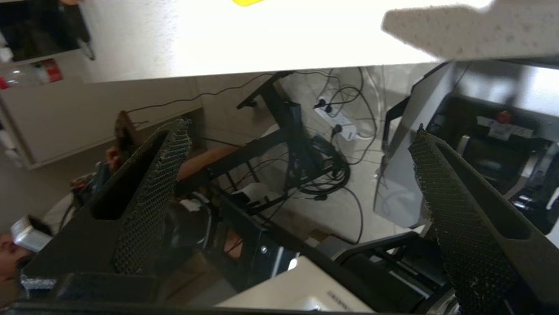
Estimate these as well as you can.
Prompt: How far off is the surface at (340,147) from whoever took this picture, in inches? No need to be exact. Answer in a sentence.
Response: The surface at (340,147) sits about 49 in away.

Prompt: Determine whether the surface at (333,113) or the surface at (391,246) is closer to the camera. Answer in a sentence.
Response: The surface at (391,246) sits closer.

Prompt: What's the camera depth reading for the surface at (298,20), in inches? No need to be exact. Answer in a sentence.
Response: That's 9 in.

Prompt: How far away from the viewer does the surface at (19,6) sit, in inches? No need to be exact. Answer in a sentence.
Response: The camera is 26 in from the surface at (19,6).

